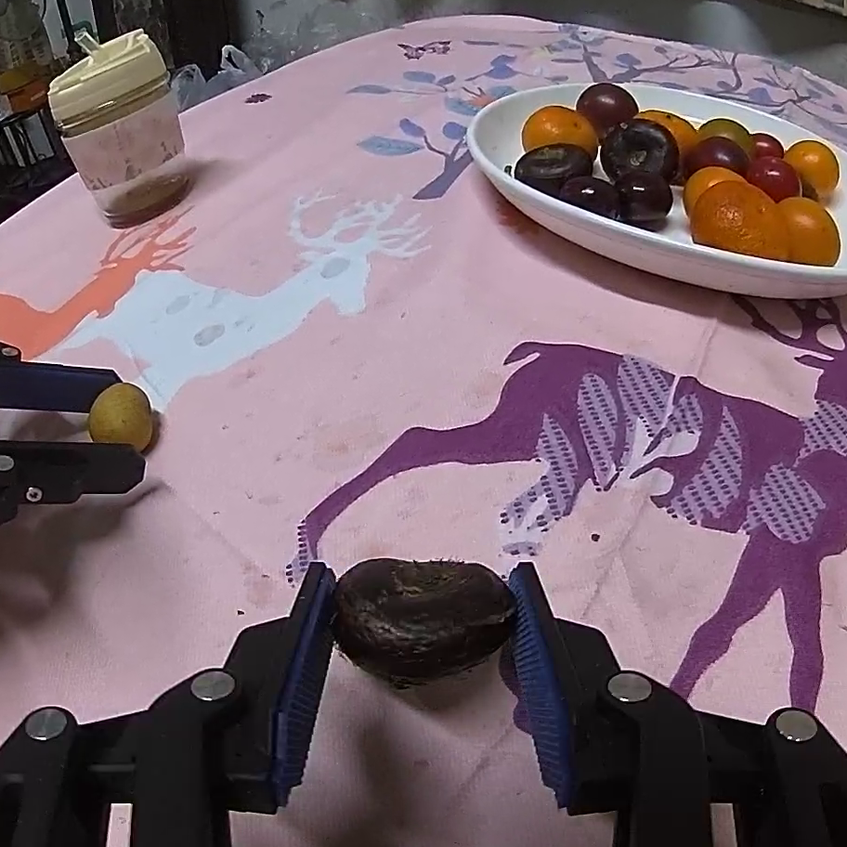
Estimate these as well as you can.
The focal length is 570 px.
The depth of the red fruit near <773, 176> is 21.4 centimeters.
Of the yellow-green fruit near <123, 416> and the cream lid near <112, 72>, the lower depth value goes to the yellow-green fruit.
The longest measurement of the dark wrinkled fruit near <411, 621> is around 3.4 centimeters.
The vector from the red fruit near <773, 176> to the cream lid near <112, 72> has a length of 36.5 centimeters.
